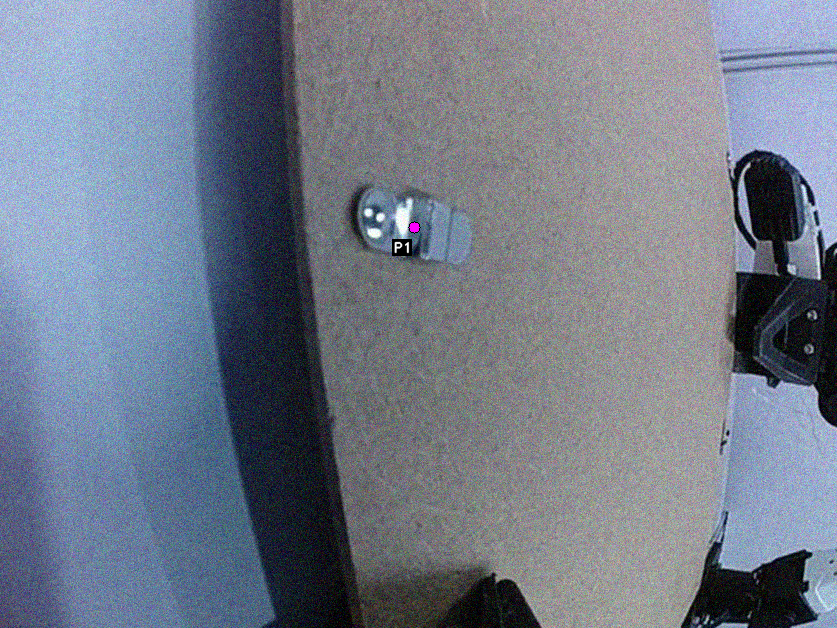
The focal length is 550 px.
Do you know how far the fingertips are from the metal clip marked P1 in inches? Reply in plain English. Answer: Distance from the claw tips to the metal clip marked P1 is estimated at 2.7 inches.
